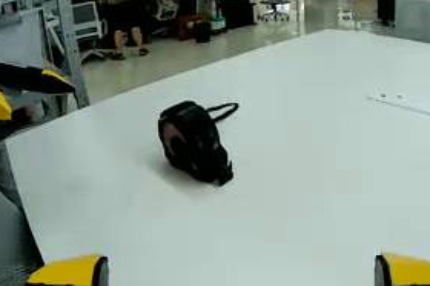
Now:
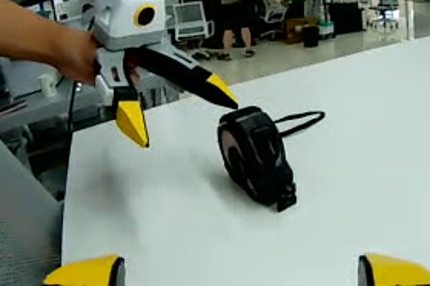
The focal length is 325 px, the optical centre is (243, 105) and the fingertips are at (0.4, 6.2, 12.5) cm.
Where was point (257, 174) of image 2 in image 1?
[199, 157]
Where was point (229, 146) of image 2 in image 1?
[171, 136]
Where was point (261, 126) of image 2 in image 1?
[200, 117]
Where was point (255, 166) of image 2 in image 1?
[197, 151]
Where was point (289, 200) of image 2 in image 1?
[227, 176]
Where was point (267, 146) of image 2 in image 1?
[208, 134]
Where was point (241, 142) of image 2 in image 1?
[184, 131]
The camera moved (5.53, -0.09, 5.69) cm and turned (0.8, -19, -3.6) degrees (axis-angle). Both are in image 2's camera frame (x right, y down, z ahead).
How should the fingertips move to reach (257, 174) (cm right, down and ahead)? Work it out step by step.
In image 1: (199, 157)
Lens distortion: small
Corrected for the turn = (199, 157) rotated by (-0.8, 19, 3.6) degrees = (304, 163)
Disparity in x = 304 - 257 = 47 px
Pixels from centre = 304 - 243 = 61 px
Depth = (focal length * move right - pixels from centre * move ahead) / disparity = (325 * 5.53 - 61 * 5.69) / 47 = (1797.25 - 347.09) / 47 = 1450.16 / 47 = 30.9 cm
Right of the camera = (x - centre x) * depth / focal length = (257 - 243) * 30.9 / 325 = 1.3 cm
Down from the camera = (y - centre y) * depth / focal length = (174 - 105) * 30.9 / 325 = 6.6 cm
From the fingertips = (right, down, depth) - fingertips = (1.3, 6.6, 30.9) - (0.4, 6.2, 12.5) = (0.9, 0.4, 18.4) cm
Is that point where the fingertips would close? no
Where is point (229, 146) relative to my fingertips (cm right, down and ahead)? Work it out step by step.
In image 1: (171, 136)
Lens distortion: small
Corrected for the turn = (171, 136) rotated by (-0.8, 19, 3.6) degrees = (278, 139)
Disparity in x = 278 - 229 = 49 px
Pixels from centre = 278 - 243 = 35 px
Depth = (focal length * move right - pixels from centre * move ahead) / disparity = (325 * 5.53 - 35 * 5.69) / 49 = (1797.25 - 199.15) / 49 = 1598.1 / 49 = 32.6 cm
Right of the camera = (x - centre x) * depth / focal length = (229 - 243) * 32.6 / 325 = -1.4 cm
Down from the camera = (y - centre y) * depth / focal length = (146 - 105) * 32.6 / 325 = 4.1 cm
From the fingertips = (right, down, depth) - fingertips = (-1.4, 4.1, 32.6) - (0.4, 6.2, 12.5) = (-1.8, -2.1, 20.1) cm
Is that point where the fingertips would close? no
